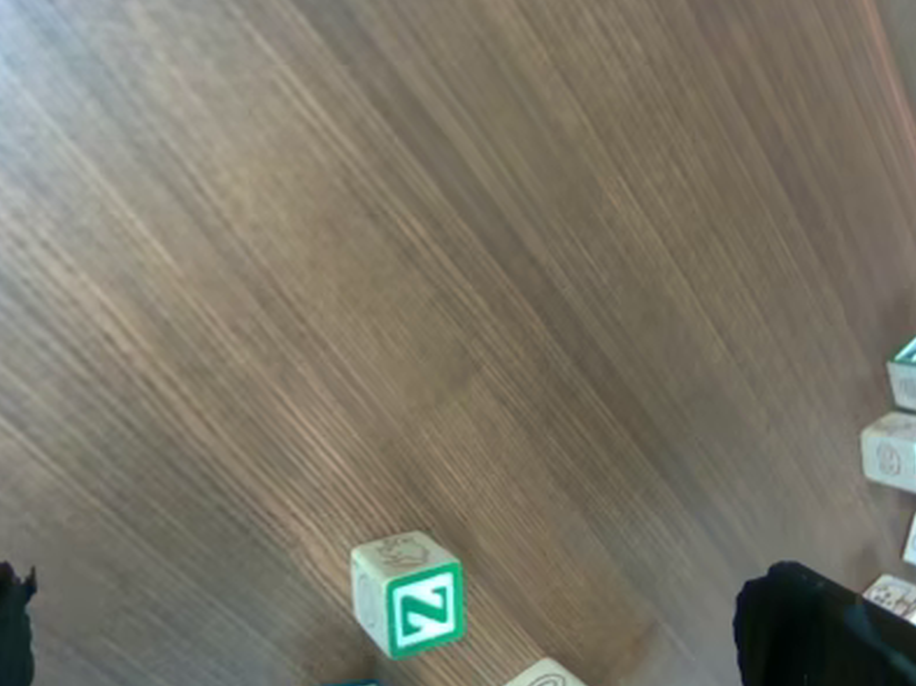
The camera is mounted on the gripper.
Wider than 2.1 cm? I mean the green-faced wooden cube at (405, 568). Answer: yes
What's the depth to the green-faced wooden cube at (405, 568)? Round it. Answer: About 26 cm.
